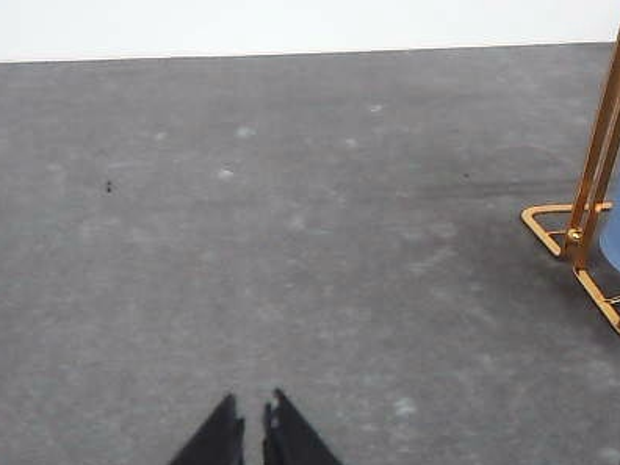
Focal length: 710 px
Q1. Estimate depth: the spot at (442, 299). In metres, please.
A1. It's roughly 0.361 meters from the lens.

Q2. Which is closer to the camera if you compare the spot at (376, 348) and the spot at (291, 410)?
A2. The spot at (291, 410) is nearer.

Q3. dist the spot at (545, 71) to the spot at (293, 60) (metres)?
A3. approx 0.233 meters

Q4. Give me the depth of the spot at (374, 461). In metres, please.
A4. Somewhere near 0.269 meters.

